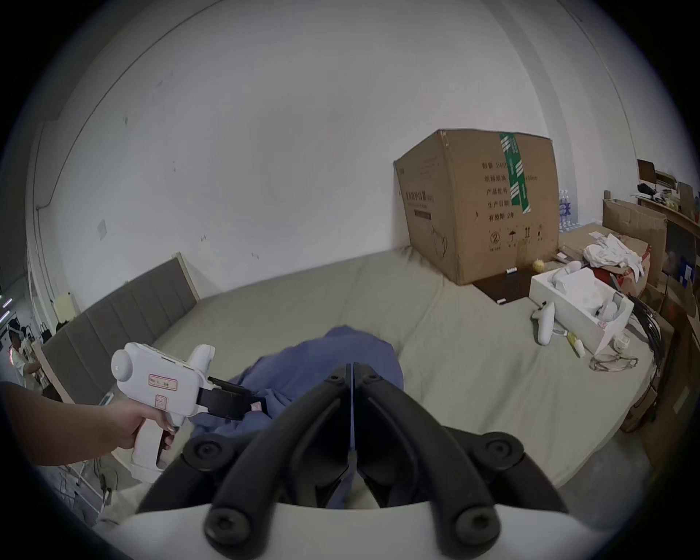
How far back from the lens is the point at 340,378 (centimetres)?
around 9.1 cm
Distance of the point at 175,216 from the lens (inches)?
around 41.4 in
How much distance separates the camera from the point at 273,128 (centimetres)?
around 90.3 cm
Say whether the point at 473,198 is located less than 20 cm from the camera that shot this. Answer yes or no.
no
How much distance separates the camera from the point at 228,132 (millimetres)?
around 883 mm
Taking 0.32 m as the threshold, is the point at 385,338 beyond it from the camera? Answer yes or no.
yes
